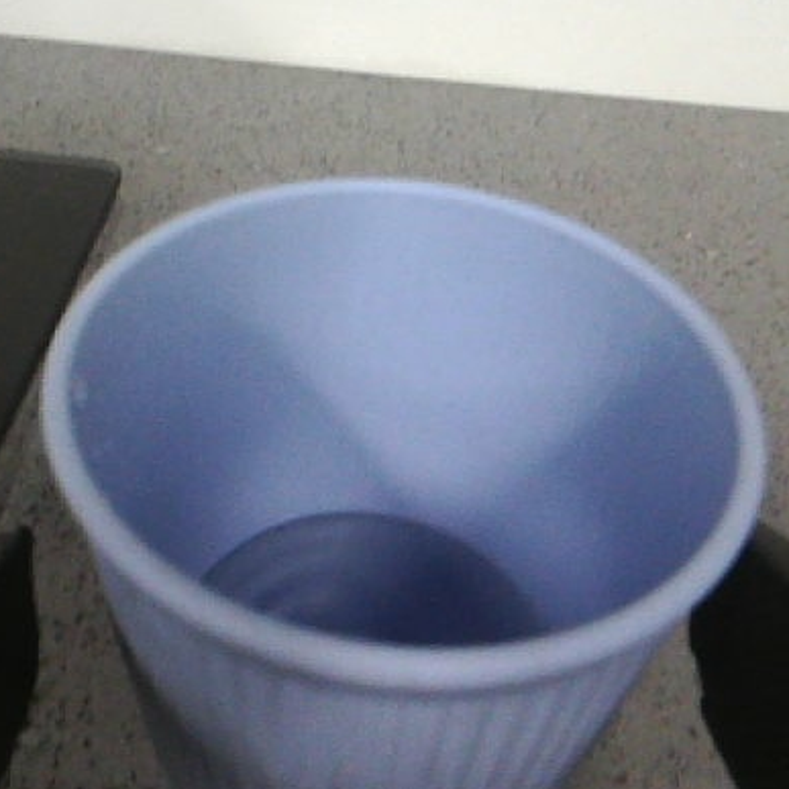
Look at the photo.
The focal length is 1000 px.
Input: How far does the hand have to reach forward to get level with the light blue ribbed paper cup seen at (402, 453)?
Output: The axial distance from the jaws to the light blue ribbed paper cup seen at (402, 453) is 2.0 in.
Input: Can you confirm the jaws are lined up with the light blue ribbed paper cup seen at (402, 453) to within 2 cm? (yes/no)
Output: Yes.
